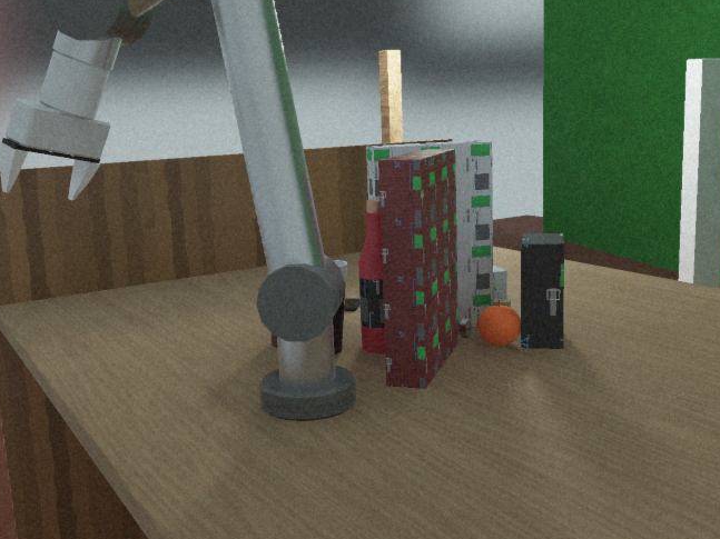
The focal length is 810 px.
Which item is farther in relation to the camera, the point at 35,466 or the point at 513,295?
the point at 35,466

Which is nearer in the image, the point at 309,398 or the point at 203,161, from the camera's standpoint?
the point at 309,398

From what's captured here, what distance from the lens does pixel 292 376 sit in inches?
39.00

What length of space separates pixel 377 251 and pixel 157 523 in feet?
1.873

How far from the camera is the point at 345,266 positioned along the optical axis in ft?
4.477

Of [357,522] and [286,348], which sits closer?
[357,522]

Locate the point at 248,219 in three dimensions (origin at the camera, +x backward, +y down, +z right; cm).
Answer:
(-191.2, -11.9, -26.5)

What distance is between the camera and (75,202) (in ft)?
5.568

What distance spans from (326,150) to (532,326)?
93.3cm

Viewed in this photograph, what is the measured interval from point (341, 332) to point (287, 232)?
31.8 centimetres

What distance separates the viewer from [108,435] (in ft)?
3.137

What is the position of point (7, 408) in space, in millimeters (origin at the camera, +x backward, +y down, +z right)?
(-1687, 292, -740)

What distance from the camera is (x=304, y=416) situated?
97.0cm

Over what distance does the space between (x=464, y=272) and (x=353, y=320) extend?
0.224m

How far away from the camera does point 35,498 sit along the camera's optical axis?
5.727ft

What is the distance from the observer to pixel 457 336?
4.116 ft

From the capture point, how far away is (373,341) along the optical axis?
1.228 metres
